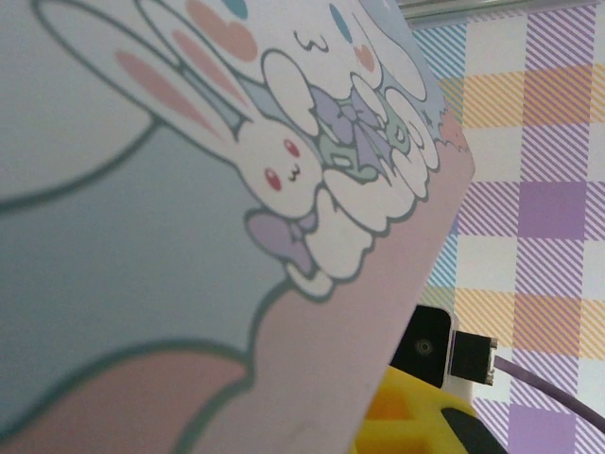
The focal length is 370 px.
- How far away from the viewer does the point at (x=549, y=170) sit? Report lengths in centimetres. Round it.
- I'd estimate 57 centimetres.
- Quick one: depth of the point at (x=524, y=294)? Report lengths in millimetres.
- 582 millimetres.
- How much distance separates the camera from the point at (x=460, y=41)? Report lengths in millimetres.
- Maybe 620 millimetres.
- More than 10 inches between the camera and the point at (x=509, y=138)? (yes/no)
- yes
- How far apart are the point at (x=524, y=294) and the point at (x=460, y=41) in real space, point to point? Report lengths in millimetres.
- Approximately 430 millimetres.
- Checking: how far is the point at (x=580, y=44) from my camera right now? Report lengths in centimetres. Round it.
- It's 56 centimetres away.
